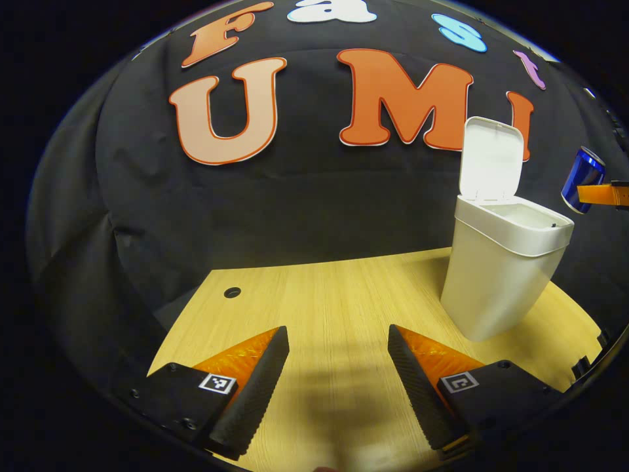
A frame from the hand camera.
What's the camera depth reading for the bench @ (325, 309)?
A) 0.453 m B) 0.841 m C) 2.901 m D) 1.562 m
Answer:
A)
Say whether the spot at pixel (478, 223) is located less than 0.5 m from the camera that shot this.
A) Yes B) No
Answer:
A)
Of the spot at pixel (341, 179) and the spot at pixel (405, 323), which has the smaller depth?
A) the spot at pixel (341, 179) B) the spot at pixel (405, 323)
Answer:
B)
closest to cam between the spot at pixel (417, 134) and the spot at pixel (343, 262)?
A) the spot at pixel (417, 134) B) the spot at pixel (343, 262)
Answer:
A)
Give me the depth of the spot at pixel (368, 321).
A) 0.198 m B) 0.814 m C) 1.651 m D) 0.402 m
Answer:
D)
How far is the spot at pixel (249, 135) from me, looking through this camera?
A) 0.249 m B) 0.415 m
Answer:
B)
